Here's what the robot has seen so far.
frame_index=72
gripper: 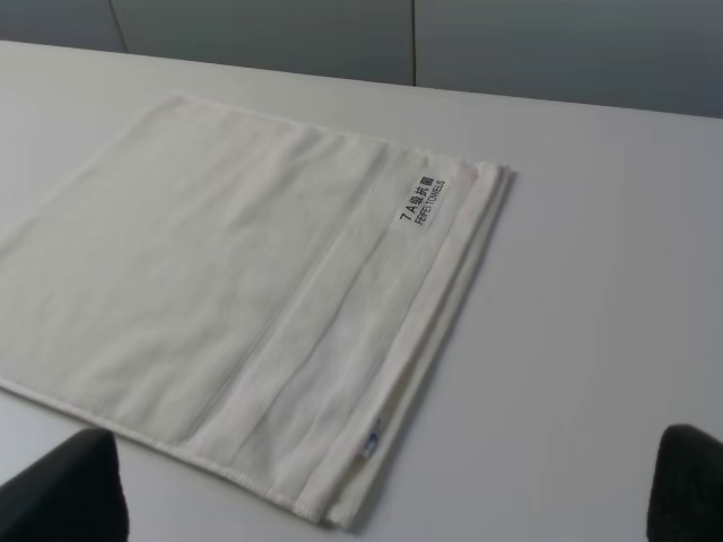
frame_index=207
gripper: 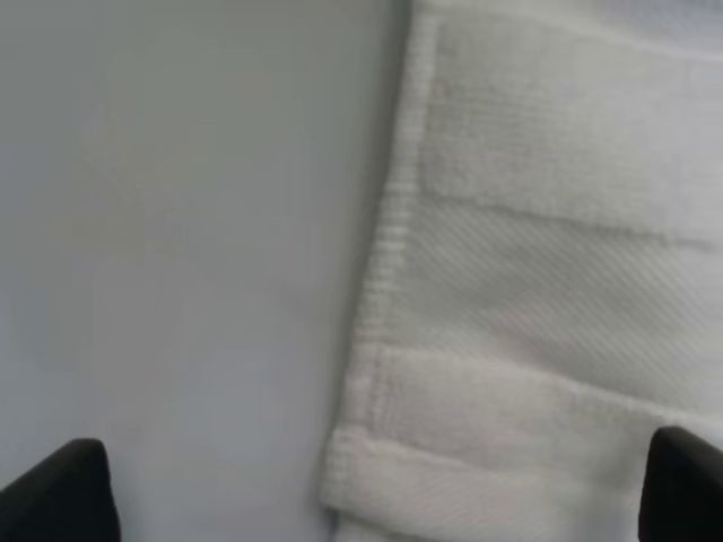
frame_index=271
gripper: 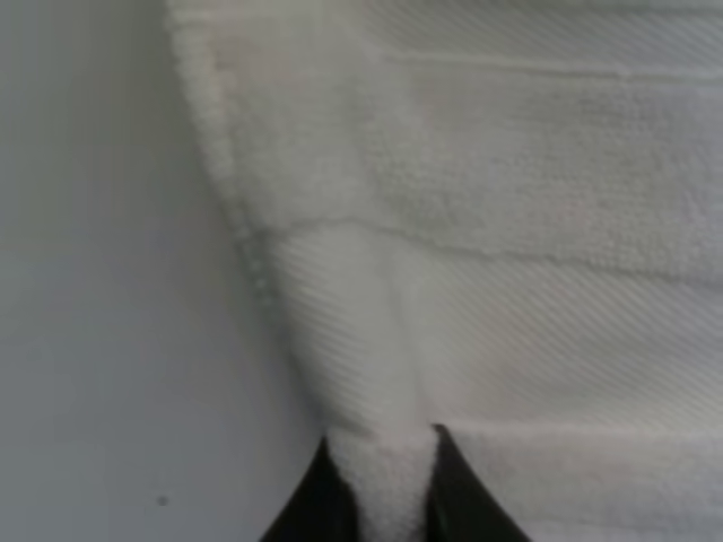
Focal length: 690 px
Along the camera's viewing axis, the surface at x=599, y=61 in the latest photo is 11.1 centimetres out.
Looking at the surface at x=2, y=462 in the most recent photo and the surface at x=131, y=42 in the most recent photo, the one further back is the surface at x=2, y=462 in the most recent photo.
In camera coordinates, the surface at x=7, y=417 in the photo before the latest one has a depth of 13.5 centimetres.
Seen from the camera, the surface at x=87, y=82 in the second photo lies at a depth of 11.4 centimetres.
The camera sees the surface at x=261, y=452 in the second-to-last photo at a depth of 13.9 centimetres.
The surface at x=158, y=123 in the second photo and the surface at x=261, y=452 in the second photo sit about 6.7 centimetres from each other.
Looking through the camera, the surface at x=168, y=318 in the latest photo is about 13.3 centimetres away.
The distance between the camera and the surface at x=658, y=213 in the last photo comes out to 11.7 centimetres.
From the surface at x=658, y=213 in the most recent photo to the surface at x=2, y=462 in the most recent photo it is 13.9 centimetres.
